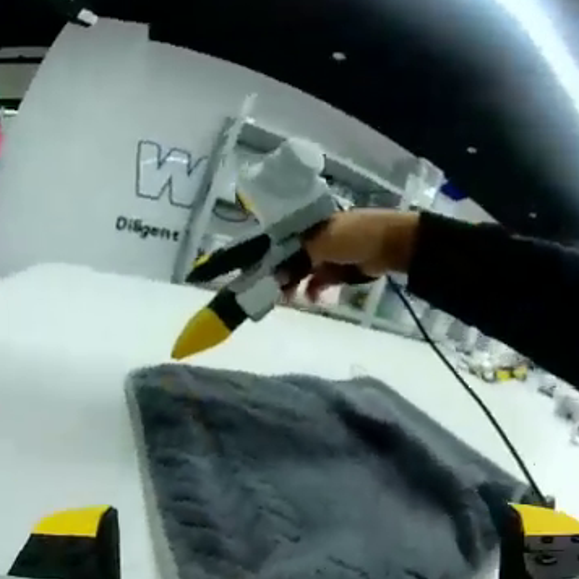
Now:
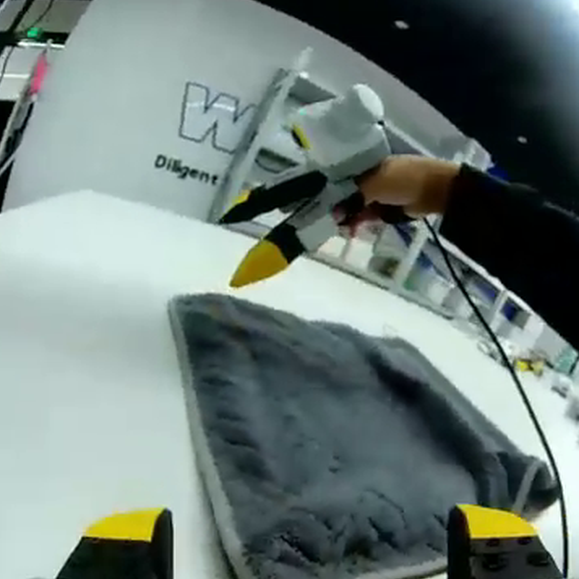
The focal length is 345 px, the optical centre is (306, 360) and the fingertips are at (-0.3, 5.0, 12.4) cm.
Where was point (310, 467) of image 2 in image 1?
[269, 540]
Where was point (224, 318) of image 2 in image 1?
[179, 390]
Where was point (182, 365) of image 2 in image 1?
[138, 446]
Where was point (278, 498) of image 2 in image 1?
[234, 578]
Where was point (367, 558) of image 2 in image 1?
out of view
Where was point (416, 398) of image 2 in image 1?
[386, 441]
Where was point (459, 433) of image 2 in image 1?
[435, 472]
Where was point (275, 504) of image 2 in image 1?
out of view
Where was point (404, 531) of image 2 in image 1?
out of view
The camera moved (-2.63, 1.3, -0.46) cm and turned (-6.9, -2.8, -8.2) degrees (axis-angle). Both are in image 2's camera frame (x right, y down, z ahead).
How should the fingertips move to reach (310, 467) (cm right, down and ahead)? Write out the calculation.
In image 1: (269, 540)
Lens distortion: too large to triangulate
Depth by eye ≈ 19.0 cm
Right of the camera ≈ 0.2 cm
Down from the camera ≈ 6.1 cm
Offset = (right, down, depth) - fingertips = (0.2, 6.1, 19.0) - (-0.3, 5.0, 12.4) = (0.5, 1.1, 6.6) cm
Is that point where the fingertips would close? no
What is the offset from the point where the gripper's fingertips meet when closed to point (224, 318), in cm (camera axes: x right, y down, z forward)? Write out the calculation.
In image 1: (179, 390)
Lens distortion: too large to triangulate
Depth by eye ≈ 33.2 cm
Right of the camera ≈ -8.1 cm
Down from the camera ≈ -4.2 cm
Offset = (right, down, depth) - fingertips = (-8.1, -4.2, 33.2) - (-0.3, 5.0, 12.4) = (-7.8, -9.2, 20.8) cm
Is that point where the fingertips would close? no
